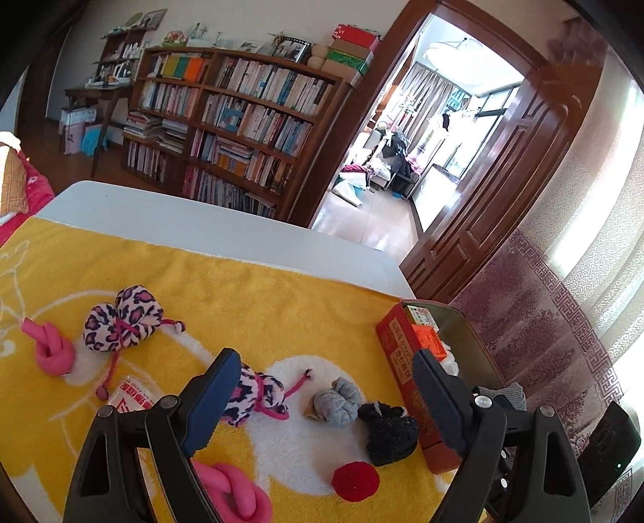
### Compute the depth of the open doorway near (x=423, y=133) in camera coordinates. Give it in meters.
3.676 meters

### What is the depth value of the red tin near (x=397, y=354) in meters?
0.309 meters

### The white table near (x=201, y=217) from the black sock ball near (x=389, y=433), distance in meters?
0.424 meters

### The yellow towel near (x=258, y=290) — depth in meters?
0.319 meters

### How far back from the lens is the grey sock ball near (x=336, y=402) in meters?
0.206 meters

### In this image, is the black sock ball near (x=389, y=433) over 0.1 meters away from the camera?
Yes

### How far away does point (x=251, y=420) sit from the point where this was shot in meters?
0.193 meters

